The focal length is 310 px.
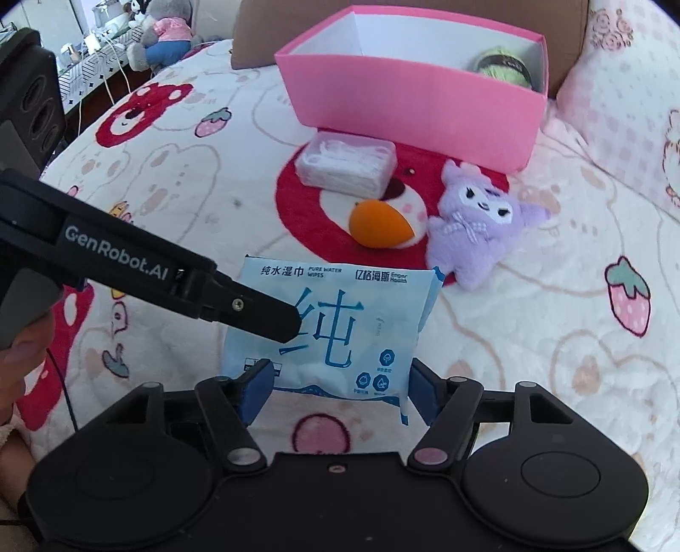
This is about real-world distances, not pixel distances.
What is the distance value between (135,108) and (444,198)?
67.4 centimetres

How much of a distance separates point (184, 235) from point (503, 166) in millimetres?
344

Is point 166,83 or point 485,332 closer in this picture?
point 485,332

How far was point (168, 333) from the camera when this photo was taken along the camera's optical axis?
0.814ft

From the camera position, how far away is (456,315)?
228 millimetres

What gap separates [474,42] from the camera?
302mm

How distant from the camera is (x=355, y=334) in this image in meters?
0.14

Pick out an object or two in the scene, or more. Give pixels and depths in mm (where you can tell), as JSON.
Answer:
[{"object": "light-blue wet wipes pack", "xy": [335, 327], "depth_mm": 144}, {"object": "orange makeup sponge", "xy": [380, 223], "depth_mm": 246}, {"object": "pink box", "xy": [417, 96], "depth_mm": 254}, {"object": "purple plush toy", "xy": [480, 221], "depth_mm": 225}, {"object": "cluttered shelf", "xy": [127, 38]}]

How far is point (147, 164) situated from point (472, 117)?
1.479 ft

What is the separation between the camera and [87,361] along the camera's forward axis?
0.810 ft

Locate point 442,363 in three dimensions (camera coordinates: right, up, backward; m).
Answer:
(0.075, -0.049, -0.211)

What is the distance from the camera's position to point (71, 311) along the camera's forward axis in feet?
0.91

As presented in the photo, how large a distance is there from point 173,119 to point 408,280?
54.1 centimetres

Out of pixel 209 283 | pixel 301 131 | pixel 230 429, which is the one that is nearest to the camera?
pixel 230 429

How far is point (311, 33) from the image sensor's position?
11.82 inches

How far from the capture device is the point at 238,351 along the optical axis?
15.5 centimetres

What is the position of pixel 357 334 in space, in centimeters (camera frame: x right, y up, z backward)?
(0.9, -1.8, -14.1)

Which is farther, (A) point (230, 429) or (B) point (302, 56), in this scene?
(B) point (302, 56)
